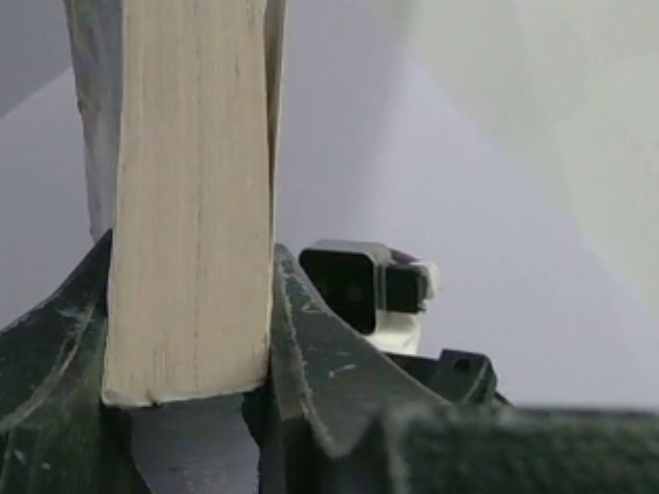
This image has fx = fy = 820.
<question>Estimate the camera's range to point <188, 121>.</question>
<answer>Around 112 mm.</answer>
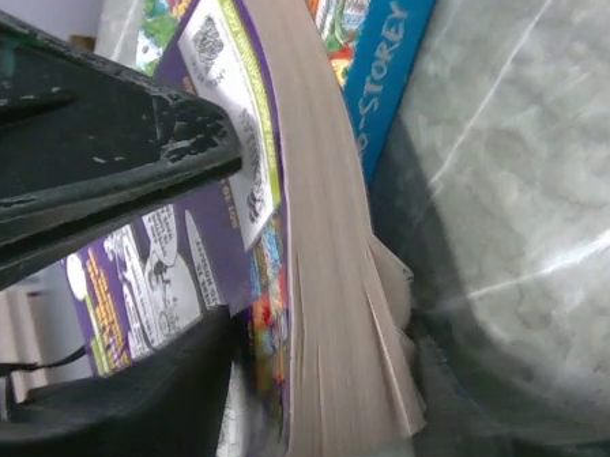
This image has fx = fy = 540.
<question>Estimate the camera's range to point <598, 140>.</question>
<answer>Around 107 mm.</answer>
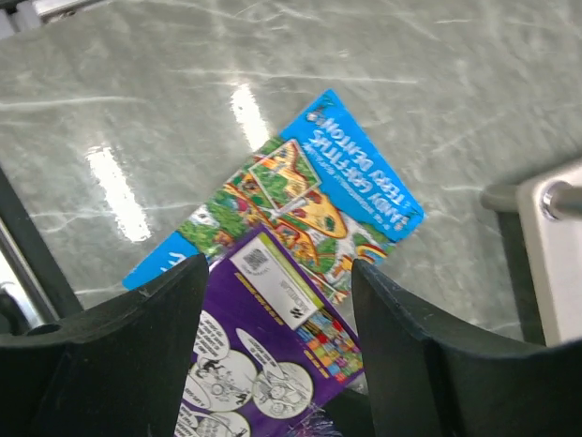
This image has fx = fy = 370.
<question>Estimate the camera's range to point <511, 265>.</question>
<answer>Around 347 mm.</answer>
